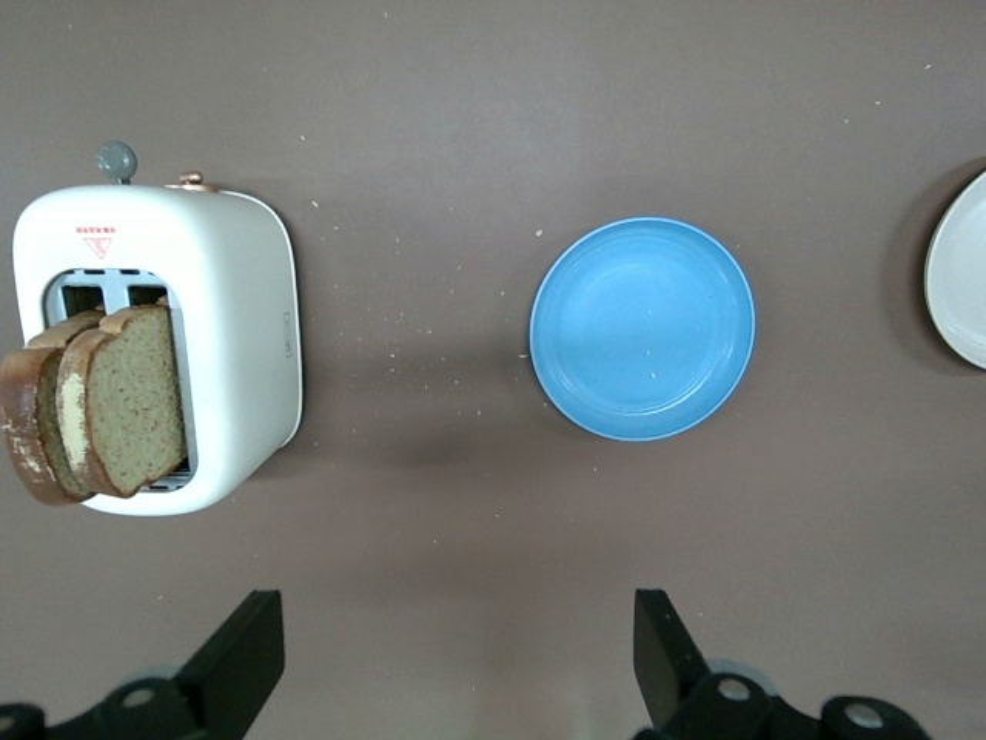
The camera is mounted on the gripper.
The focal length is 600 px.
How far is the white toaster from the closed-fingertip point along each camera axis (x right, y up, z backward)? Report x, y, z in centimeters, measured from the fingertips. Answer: -17.7, 14.5, -21.8
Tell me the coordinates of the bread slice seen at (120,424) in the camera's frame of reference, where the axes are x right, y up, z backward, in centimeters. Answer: -22.1, -2.8, -34.8
